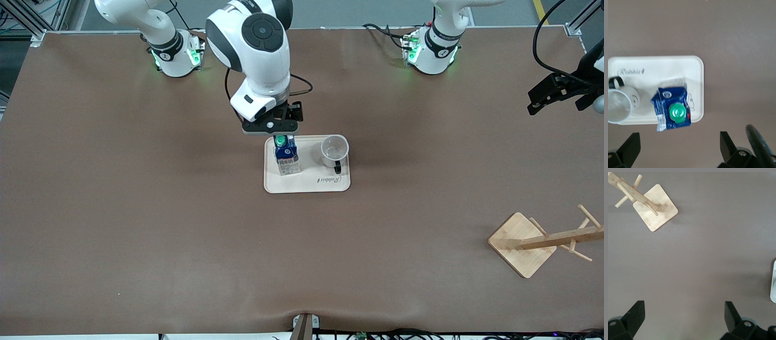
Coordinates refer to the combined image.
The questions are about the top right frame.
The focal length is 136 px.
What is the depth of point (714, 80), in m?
0.45
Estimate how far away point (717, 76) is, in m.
0.45
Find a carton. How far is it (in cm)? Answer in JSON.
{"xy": [672, 109], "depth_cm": 25.3}
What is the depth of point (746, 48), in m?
0.44
